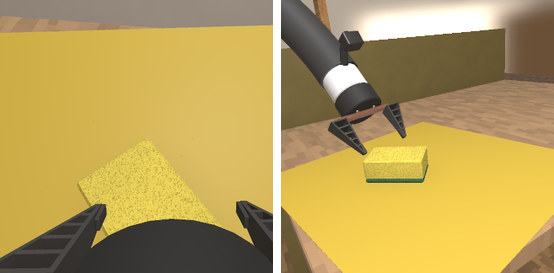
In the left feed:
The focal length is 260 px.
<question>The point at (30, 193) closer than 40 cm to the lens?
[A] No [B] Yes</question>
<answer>B</answer>
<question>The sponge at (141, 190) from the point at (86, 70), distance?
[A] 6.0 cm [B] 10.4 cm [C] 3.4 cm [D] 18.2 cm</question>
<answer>D</answer>
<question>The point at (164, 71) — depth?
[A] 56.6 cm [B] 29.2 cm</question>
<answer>B</answer>
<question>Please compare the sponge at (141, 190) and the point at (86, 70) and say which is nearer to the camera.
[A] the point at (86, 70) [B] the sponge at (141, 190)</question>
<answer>B</answer>
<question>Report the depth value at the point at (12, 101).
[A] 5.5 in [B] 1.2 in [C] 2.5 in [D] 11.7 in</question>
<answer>D</answer>
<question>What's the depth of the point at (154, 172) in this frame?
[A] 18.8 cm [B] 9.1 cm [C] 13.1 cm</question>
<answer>A</answer>
